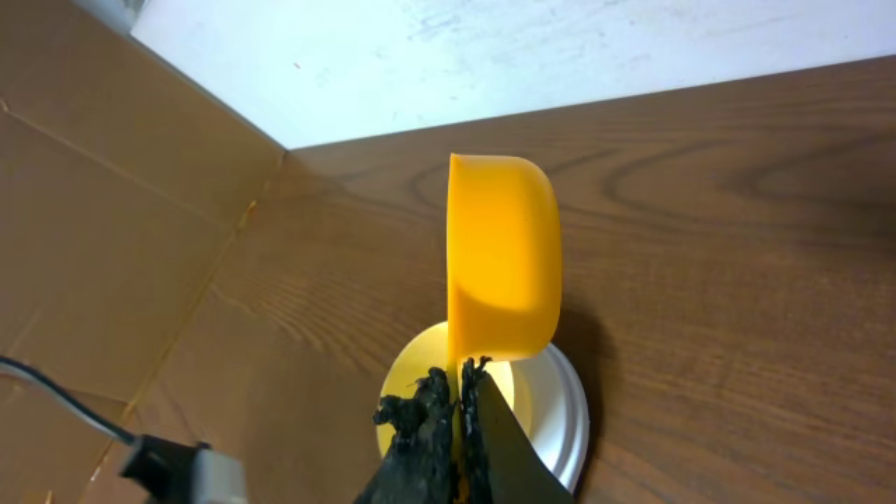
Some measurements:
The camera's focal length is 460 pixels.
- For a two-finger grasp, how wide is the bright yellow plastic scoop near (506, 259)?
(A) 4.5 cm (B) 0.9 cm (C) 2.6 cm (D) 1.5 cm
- (C) 2.6 cm
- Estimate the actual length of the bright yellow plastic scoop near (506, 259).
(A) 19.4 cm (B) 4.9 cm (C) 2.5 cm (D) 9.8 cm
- (B) 4.9 cm
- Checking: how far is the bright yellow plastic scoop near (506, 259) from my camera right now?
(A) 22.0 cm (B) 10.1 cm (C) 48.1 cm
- (B) 10.1 cm
